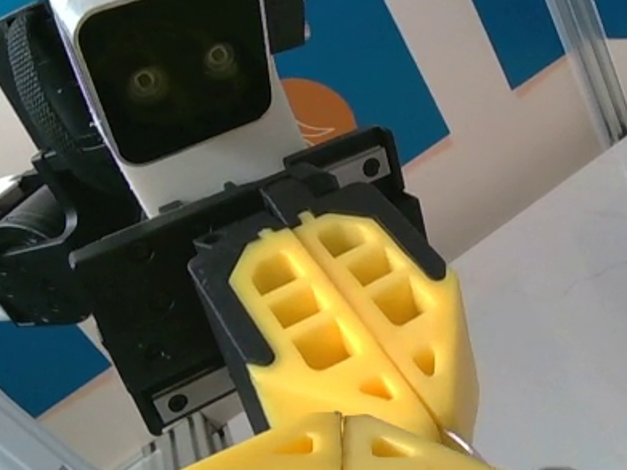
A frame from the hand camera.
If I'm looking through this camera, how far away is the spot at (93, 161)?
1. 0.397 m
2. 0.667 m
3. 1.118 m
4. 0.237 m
4.
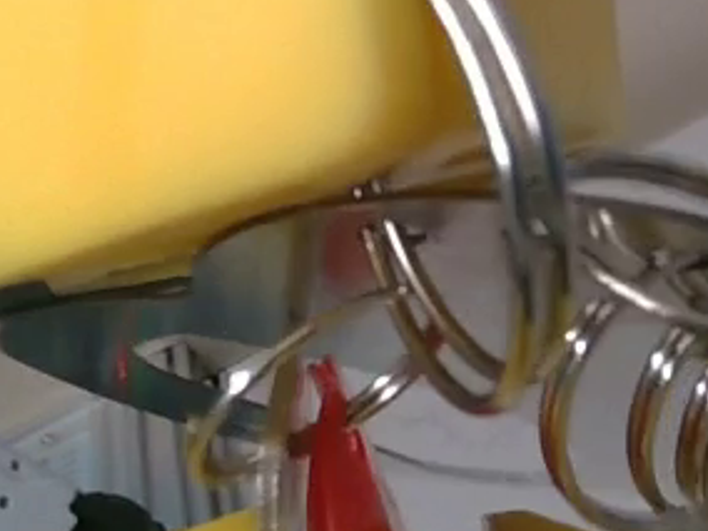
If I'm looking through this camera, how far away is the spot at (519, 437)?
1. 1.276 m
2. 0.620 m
2.
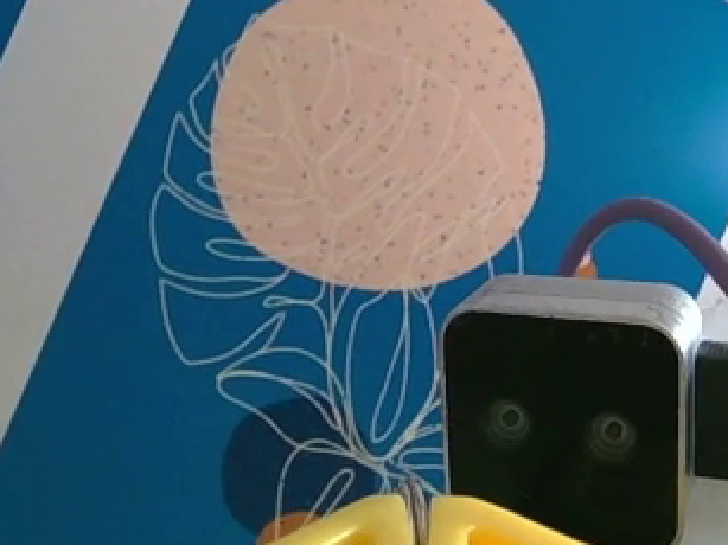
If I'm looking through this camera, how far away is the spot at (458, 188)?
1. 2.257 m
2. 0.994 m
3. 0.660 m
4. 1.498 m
3.
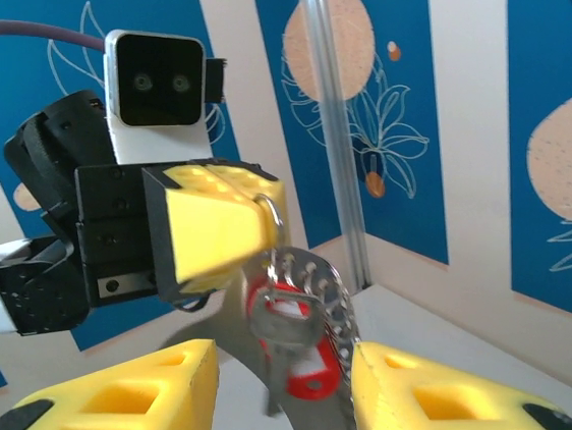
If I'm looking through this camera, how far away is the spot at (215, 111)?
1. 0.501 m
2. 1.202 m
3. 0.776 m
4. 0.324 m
3.
